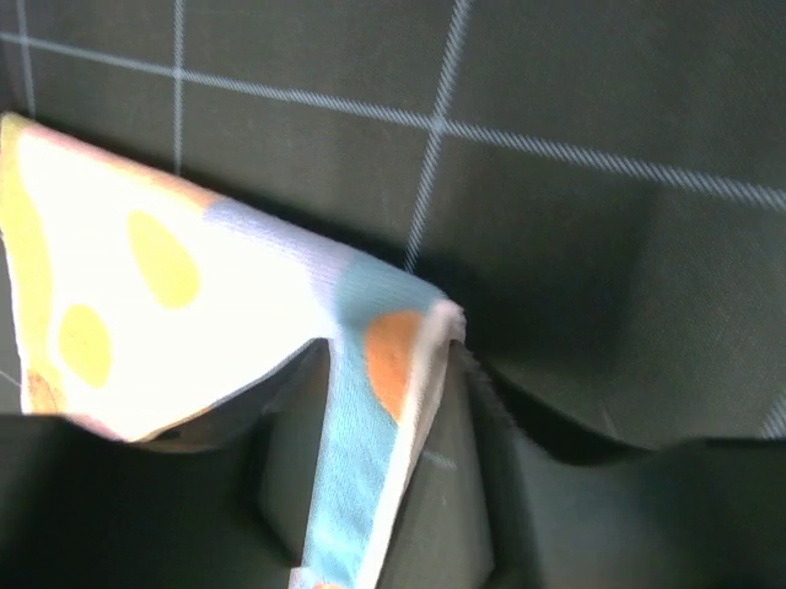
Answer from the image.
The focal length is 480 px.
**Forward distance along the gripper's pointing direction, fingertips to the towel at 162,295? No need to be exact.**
0.05 meters

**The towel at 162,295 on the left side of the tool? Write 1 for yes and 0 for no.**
1

